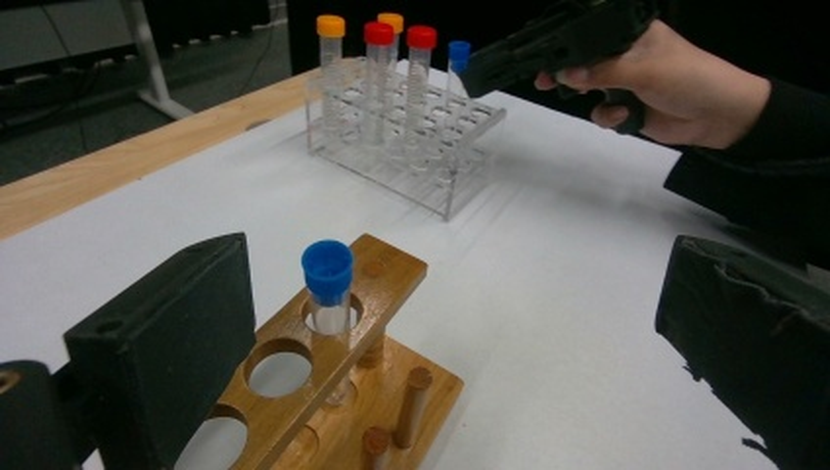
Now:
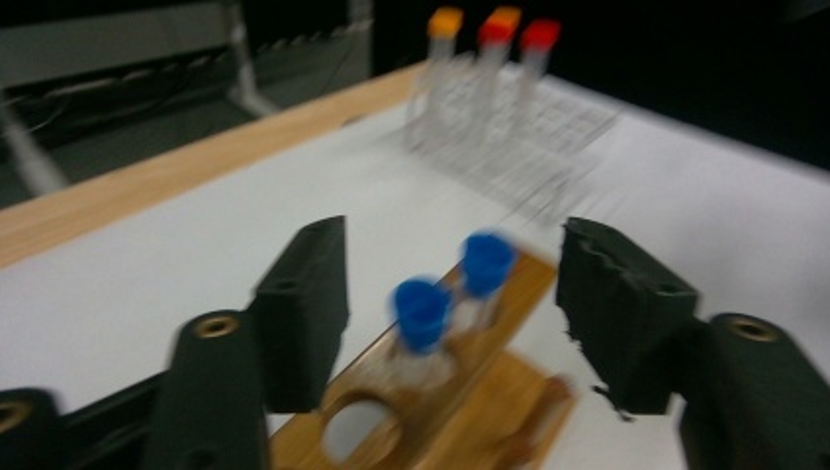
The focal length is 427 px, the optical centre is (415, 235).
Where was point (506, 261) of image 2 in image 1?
[346, 266]
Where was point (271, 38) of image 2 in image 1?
[179, 38]
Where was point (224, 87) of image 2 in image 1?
[135, 89]
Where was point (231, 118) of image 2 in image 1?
[148, 122]
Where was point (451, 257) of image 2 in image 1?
hidden
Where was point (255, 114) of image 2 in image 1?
[172, 117]
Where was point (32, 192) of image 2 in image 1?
out of view
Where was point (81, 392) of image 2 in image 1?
out of view
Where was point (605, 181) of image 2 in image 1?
[504, 172]
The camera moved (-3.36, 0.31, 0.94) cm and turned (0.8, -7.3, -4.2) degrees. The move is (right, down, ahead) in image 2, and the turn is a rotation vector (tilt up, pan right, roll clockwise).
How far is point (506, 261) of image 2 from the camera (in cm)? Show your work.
Same point in image 1: (346, 266)
Lens distortion: small
Without the rotation = (346, 266) rotated by (-0.8, 7.3, 4.2) degrees = (399, 268)
Parallax in x = 399 - 506 = -107 px
Pixels from centre = 399 - 415 = -16 px
Depth = (focal length × move right - pixels from centre × move ahead) / parallax = (427 × (-3.36) - (-16) × 0.94) / (-107) = (-1434.72 - (-15.04)) / (-107) = -1419.68 / (-107) = 13.3 cm
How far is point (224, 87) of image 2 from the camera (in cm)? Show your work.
Same point in image 1: (135, 89)
Lens distortion: small
Without the rotation = (135, 89) rotated by (-0.8, 7.3, 4.2) degrees = (218, 89)
Parallax in x = 218 - 224 = -6 px, too small to triangulate
Depth ≈ 187.6 cm
